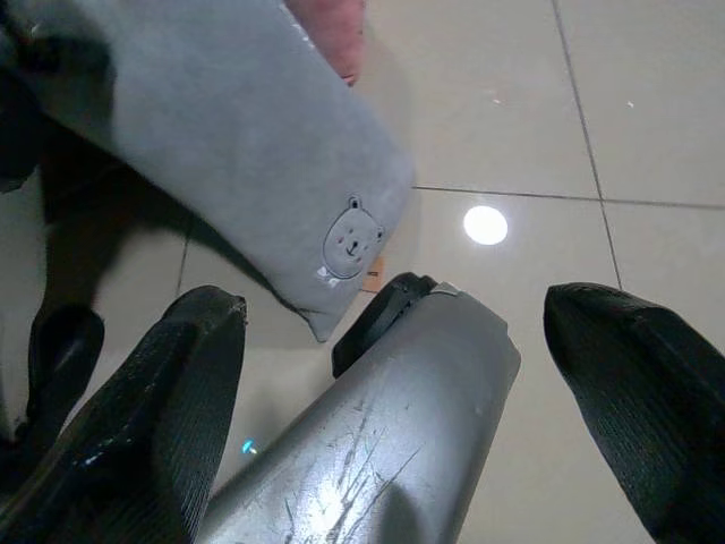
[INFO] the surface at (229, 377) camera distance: 9 cm
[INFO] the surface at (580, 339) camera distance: 9 cm
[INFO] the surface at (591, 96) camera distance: 72 cm
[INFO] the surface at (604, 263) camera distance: 60 cm
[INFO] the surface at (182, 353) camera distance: 7 cm
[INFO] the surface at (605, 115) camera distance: 71 cm
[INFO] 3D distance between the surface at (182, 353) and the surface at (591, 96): 81 cm
